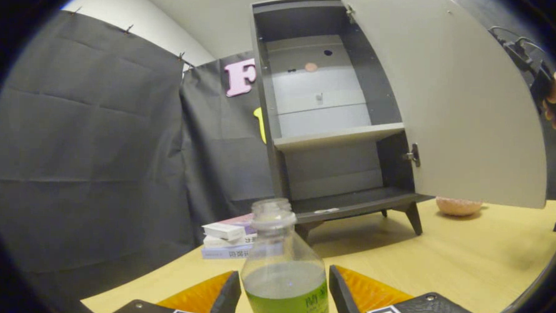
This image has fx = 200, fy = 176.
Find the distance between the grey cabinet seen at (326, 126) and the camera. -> It's roughly 30 inches from the lens.
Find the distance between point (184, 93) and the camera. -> It's roughly 51 inches from the lens.
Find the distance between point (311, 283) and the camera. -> It's roughly 4 inches from the lens.
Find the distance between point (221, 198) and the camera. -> It's roughly 42 inches from the lens.
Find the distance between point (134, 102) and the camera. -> It's roughly 35 inches from the lens.
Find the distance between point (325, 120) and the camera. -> It's roughly 30 inches from the lens.
